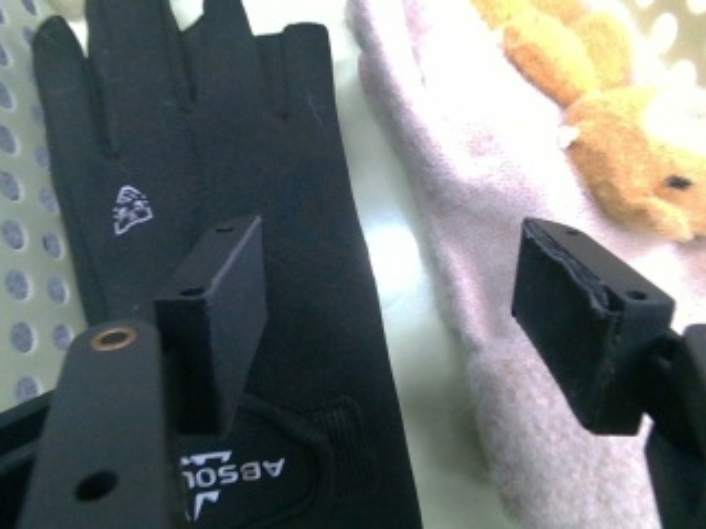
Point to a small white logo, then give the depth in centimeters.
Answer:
(131, 212), 16.5 centimeters

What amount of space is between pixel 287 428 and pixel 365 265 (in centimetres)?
5.8

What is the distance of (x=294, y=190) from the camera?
169 millimetres

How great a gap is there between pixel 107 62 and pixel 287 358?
0.12m

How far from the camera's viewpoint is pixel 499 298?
0.15 metres

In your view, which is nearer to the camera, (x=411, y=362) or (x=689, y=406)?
(x=689, y=406)

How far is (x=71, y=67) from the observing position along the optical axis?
170 millimetres

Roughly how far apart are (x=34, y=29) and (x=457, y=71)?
0.15 metres

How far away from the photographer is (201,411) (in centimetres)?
7.8

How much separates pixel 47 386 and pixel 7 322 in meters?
0.02

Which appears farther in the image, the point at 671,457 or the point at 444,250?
the point at 444,250

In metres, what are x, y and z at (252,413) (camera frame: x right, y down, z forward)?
(-0.032, 0.047, 0.153)

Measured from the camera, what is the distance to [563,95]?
156 mm

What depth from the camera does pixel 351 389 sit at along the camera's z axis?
6.14 inches

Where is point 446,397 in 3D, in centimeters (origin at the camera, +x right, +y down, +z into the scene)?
(3.1, 4.4, 15.9)

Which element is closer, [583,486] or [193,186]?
[583,486]

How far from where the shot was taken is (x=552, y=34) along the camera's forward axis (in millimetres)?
155

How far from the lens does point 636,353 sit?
0.253ft
